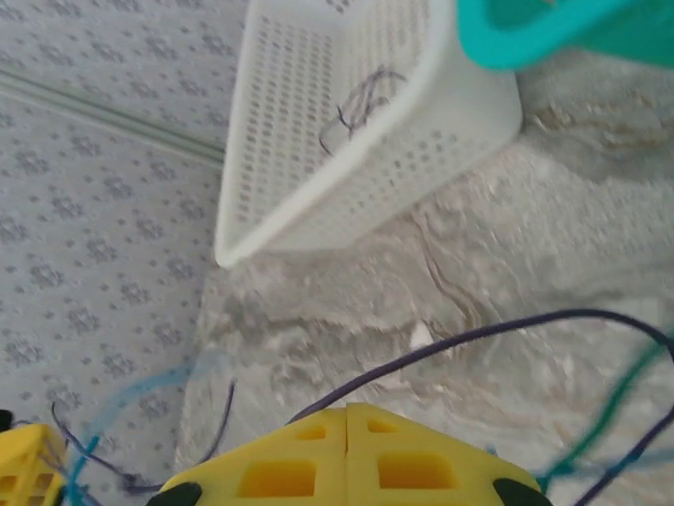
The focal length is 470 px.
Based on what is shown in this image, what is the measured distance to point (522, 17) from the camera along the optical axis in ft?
0.554

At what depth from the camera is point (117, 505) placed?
0.686 metres

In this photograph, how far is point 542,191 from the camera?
0.832ft

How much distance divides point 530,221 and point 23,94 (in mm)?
826

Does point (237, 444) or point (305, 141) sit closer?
point (305, 141)

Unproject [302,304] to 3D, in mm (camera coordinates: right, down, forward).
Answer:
(-34, 51, 462)

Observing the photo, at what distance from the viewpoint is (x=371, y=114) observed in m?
0.420

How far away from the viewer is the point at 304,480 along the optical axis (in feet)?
0.235

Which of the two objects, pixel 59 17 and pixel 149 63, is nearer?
pixel 59 17

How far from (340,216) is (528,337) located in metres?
0.147

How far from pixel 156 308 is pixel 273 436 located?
77.3 centimetres

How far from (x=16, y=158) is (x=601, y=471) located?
851mm

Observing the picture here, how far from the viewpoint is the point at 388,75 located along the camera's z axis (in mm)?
413

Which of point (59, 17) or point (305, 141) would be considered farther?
point (59, 17)

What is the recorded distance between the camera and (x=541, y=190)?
0.255 m

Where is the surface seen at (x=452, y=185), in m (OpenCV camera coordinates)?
(0.078, -0.046, 0.317)

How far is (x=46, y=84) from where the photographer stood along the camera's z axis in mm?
761

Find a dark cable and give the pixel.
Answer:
(531, 323)

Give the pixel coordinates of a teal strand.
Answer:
[627, 384]
